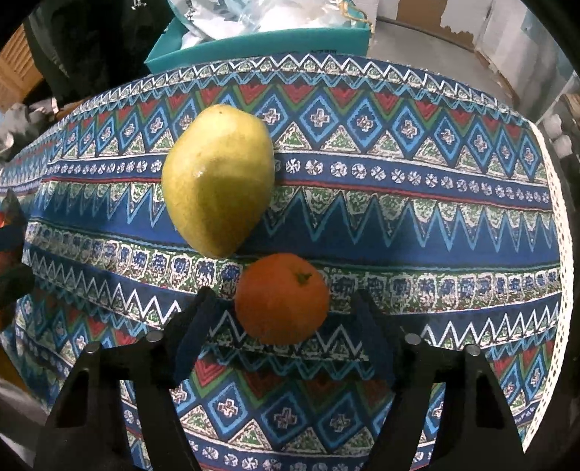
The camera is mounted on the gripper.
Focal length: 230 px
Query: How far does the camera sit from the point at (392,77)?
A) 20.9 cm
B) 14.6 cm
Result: B
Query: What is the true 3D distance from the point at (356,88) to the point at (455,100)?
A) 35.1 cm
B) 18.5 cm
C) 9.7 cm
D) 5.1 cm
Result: C
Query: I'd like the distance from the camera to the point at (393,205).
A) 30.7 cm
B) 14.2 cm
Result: B
